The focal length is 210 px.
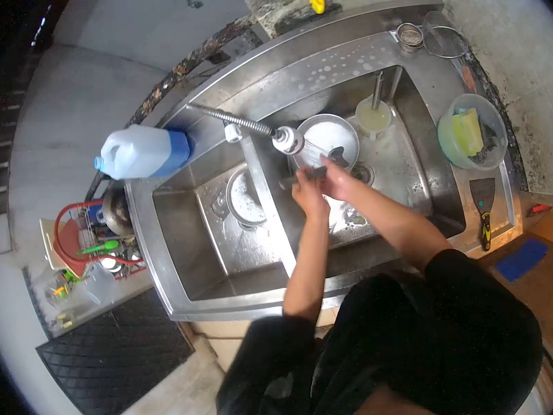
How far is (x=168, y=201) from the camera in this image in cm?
96.3

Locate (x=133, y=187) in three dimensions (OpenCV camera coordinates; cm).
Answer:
(-71.2, -10.5, 87.7)

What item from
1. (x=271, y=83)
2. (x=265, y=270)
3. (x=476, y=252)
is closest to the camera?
(x=476, y=252)

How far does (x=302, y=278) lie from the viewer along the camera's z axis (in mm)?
404

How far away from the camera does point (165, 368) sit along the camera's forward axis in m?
1.424

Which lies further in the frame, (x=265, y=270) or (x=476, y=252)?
(x=265, y=270)

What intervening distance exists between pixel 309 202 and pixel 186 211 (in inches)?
31.55

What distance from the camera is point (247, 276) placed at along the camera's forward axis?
1034mm

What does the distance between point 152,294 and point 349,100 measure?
214.3 cm

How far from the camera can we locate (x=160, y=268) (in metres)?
0.860

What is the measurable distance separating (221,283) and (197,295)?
0.480 feet

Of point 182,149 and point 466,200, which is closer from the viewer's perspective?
point 466,200

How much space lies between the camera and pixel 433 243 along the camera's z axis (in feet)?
0.917

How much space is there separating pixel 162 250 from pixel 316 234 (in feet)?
2.380

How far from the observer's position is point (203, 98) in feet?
1.849

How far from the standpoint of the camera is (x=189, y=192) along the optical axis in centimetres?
106.3

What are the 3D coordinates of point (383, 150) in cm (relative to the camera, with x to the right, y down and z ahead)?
(41.4, -22.5, 73.3)

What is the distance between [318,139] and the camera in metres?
0.731

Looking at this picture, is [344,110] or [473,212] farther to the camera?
[344,110]

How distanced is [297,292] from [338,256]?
347mm

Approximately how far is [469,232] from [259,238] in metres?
0.842

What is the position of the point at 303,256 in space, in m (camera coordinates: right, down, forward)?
(0.055, 0.100, 0.419)

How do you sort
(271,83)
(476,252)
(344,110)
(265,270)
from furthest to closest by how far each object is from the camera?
(265,270), (344,110), (271,83), (476,252)
